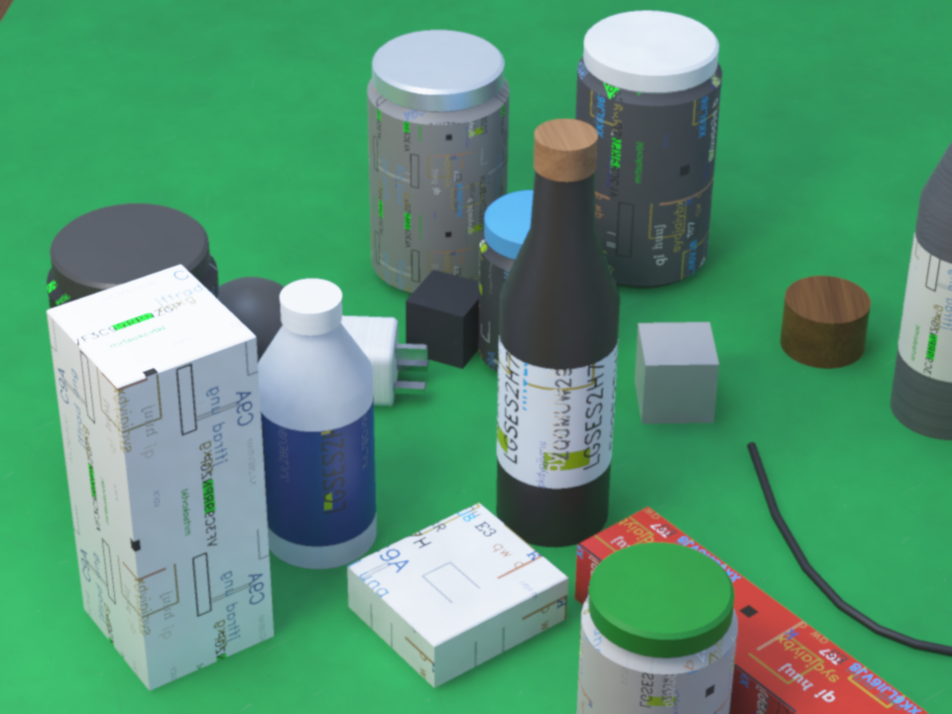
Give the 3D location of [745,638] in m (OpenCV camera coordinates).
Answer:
(0.128, 0.133, 1.053)

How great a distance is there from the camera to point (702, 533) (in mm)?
1173

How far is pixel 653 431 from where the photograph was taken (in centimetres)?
124.4

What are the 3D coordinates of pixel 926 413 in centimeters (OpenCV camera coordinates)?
(25.0, 3.1, 123.4)

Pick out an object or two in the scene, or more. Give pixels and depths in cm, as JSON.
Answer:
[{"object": "jar", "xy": [657, 634], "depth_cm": 97.0}]

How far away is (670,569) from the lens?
1.004m

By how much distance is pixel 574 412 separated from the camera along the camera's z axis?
3.647 feet

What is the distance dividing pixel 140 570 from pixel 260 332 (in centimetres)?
23.0

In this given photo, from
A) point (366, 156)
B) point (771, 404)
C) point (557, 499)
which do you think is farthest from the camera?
point (366, 156)

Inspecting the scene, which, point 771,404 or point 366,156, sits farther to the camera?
point 366,156

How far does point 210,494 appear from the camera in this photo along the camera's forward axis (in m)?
1.031

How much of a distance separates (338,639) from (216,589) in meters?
0.075

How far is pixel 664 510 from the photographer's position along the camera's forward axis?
118.8 cm

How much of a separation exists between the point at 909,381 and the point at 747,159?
0.299 meters

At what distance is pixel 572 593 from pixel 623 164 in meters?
0.293

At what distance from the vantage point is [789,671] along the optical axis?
3.394 feet

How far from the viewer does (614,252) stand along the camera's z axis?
1.343 metres

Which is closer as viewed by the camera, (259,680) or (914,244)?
(259,680)
